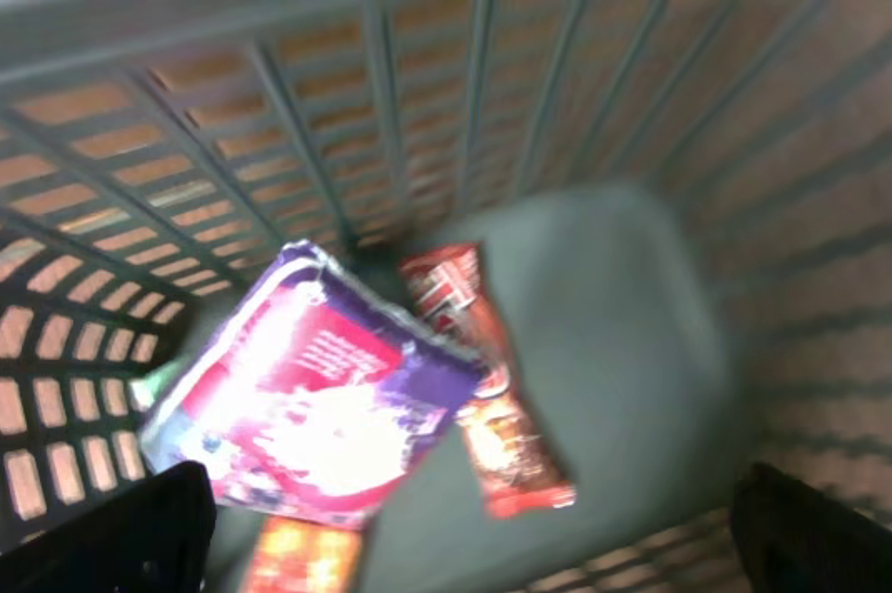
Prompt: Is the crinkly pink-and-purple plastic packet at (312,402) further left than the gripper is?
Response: yes

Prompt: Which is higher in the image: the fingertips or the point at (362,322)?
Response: the point at (362,322)

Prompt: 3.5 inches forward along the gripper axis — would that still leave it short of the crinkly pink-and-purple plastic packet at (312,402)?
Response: yes

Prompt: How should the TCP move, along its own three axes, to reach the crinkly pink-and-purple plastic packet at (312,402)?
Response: left by 2.9 inches, down by 3.4 inches, forward by 5.5 inches

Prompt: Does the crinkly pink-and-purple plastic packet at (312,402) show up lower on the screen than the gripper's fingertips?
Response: no

